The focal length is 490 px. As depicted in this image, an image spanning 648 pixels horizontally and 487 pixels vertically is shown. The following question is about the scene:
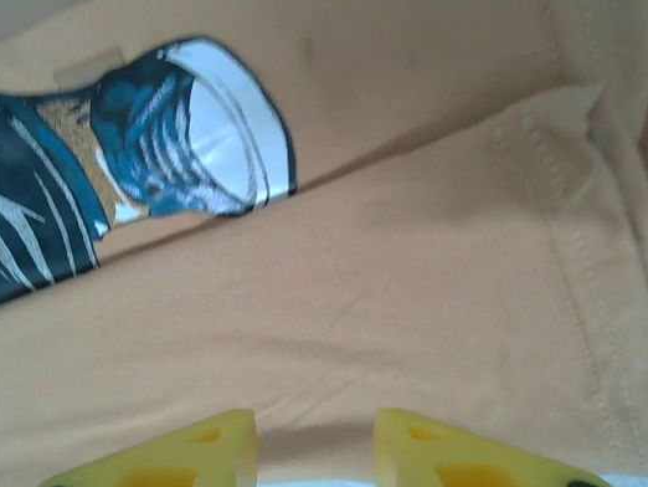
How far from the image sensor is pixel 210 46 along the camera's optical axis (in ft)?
0.382

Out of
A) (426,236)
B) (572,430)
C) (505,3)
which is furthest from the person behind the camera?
(572,430)

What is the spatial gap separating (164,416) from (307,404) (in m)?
0.061

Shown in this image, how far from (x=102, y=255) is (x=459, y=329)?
0.370ft

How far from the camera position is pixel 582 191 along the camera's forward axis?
11.6 centimetres

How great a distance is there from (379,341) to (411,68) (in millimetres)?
78

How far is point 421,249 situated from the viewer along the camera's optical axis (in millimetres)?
131

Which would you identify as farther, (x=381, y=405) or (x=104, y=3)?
(x=381, y=405)

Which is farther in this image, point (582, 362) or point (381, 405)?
point (381, 405)

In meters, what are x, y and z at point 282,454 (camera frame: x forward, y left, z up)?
(0.182, 0.016, -0.079)

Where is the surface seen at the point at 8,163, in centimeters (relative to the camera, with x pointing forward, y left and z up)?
(14.3, 9.6, 2.4)

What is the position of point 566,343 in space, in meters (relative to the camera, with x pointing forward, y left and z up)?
(0.135, -0.067, -0.028)

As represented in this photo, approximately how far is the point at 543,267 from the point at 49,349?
0.174m

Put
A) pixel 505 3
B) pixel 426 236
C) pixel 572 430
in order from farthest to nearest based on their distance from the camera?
pixel 572 430 > pixel 426 236 > pixel 505 3

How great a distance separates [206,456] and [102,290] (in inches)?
4.26

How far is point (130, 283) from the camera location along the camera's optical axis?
157 mm

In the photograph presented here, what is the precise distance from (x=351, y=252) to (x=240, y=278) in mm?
36

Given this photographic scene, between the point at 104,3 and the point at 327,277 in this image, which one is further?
the point at 327,277

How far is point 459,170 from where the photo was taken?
0.119 meters

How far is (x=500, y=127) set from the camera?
113 millimetres

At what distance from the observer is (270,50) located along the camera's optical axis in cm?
11.4

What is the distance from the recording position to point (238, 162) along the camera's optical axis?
0.424 feet

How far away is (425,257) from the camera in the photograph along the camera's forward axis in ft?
0.433
